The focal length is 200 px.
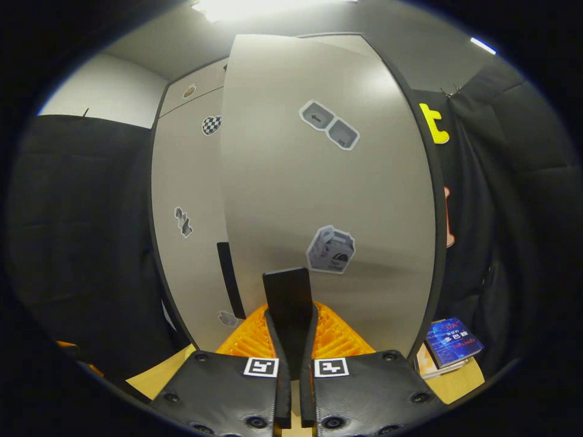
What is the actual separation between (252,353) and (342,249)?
0.171 metres

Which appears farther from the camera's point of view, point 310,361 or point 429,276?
point 429,276

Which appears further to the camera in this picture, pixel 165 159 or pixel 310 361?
pixel 165 159

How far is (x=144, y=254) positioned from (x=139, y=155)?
72.5 cm

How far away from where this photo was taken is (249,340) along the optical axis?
8.7cm

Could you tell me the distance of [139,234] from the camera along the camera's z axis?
87.2 cm

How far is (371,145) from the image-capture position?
0.208 m

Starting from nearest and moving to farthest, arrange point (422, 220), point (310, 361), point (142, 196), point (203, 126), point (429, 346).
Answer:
point (310, 361) < point (422, 220) < point (203, 126) < point (429, 346) < point (142, 196)

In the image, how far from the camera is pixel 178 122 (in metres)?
0.317

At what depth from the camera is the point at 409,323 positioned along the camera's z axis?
21.8 cm

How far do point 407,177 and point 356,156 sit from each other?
7.0 centimetres

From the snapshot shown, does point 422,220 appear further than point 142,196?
No

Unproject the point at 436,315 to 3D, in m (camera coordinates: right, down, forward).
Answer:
(0.754, 0.570, 0.684)

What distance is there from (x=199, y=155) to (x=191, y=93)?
0.203 meters

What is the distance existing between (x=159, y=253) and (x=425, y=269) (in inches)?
19.42

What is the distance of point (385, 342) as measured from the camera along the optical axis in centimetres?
22.6

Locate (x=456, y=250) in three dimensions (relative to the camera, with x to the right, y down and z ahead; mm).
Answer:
(780, 169, 667)

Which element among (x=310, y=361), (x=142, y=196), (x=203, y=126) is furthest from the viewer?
(x=142, y=196)

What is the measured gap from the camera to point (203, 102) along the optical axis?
11.72 inches

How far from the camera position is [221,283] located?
0.305 metres

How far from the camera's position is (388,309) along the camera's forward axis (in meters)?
0.221

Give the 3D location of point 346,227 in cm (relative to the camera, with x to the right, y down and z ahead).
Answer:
(6.4, 1.2, 22.1)

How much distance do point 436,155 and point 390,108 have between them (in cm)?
9.5
